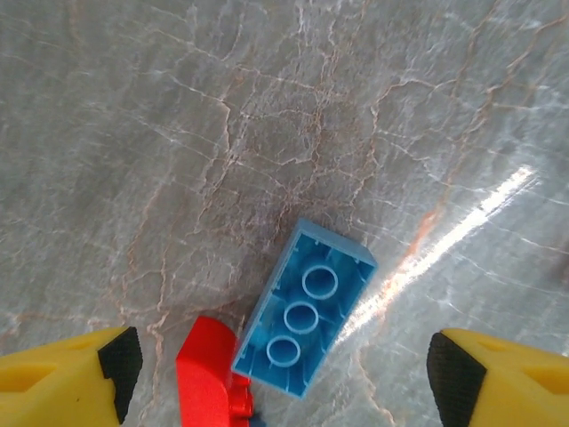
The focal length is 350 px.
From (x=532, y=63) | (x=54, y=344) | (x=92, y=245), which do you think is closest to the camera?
(x=54, y=344)

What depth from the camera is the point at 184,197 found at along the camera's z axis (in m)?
0.146

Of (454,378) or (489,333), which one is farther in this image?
(489,333)

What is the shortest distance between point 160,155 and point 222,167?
0.026 m

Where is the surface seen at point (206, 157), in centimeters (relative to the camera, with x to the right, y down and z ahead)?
(-3.0, -2.3, 14.2)

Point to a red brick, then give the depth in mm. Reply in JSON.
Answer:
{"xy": [206, 378], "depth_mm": 129}

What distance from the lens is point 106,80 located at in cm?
13.7

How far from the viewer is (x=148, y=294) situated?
0.514 ft

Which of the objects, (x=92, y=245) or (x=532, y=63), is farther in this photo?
(x=92, y=245)

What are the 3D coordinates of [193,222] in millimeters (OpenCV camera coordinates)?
(-37, 4, 148)

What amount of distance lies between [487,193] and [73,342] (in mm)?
149

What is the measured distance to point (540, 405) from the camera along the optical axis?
56 millimetres

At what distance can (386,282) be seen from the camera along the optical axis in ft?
0.493

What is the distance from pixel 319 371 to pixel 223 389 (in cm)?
5.1

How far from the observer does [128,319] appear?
160 millimetres

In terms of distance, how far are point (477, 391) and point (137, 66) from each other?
0.491ft

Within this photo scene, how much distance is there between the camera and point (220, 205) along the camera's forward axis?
14.6 centimetres

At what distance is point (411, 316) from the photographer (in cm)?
15.3

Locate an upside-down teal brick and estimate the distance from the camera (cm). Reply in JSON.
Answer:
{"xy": [304, 318], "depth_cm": 13.4}
